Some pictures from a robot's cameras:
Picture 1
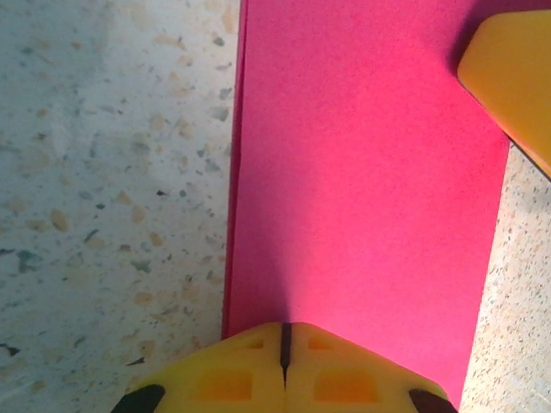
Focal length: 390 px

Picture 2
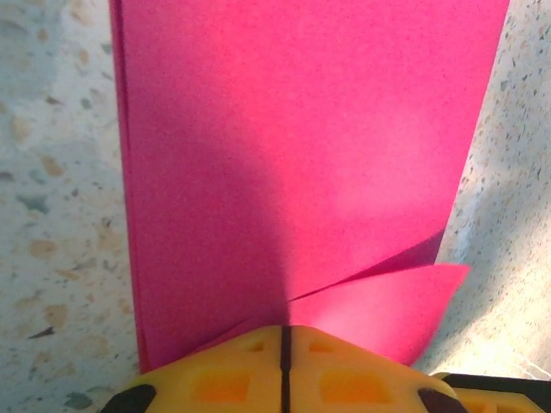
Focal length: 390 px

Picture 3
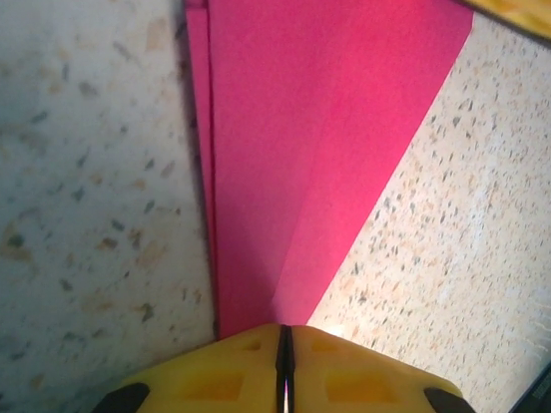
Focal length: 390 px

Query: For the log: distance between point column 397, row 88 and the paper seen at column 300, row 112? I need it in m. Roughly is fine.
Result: The vector from point column 397, row 88 to the paper seen at column 300, row 112 has a length of 0.03 meters.
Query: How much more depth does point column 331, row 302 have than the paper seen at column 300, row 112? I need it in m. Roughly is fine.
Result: The extra depth of point column 331, row 302 over the paper seen at column 300, row 112 is 0.03 meters.
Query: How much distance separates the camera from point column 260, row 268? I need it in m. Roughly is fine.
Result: The camera is separated from point column 260, row 268 by 0.08 meters.
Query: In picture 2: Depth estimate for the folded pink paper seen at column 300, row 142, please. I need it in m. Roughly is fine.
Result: The estimated depth of the folded pink paper seen at column 300, row 142 from the camera is 0.07 meters.
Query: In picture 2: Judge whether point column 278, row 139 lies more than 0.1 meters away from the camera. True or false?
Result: false
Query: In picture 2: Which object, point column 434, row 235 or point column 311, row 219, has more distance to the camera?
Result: Given point column 434, row 235 and point column 311, row 219, the farther one from the lens is point column 434, row 235.
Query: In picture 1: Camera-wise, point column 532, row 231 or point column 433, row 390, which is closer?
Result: Of point column 532, row 231 and point column 433, row 390, the lower depth value goes to point column 433, row 390.
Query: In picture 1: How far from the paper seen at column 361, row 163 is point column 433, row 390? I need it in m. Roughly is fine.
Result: The distance from point column 433, row 390 to the paper seen at column 361, row 163 is 0.05 meters.
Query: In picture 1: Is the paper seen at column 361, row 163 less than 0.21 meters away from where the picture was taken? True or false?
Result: true
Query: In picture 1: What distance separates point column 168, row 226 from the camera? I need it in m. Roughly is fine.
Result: The range from the camera to point column 168, row 226 is 0.07 meters.
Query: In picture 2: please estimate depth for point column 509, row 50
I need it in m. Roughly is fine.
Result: Point column 509, row 50 lies at roughly 0.11 meters from the camera.
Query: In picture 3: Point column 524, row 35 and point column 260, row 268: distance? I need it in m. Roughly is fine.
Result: Straight-line distance, point column 524, row 35 to point column 260, row 268: 0.09 meters.
